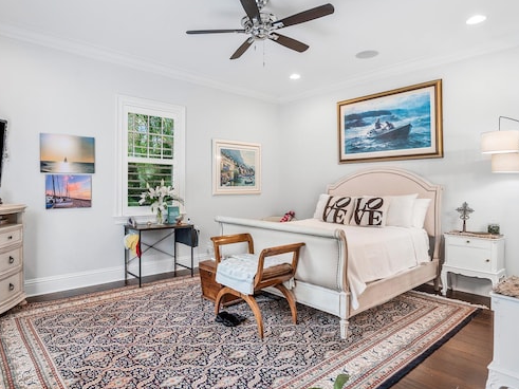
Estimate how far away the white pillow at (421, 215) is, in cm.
401.6
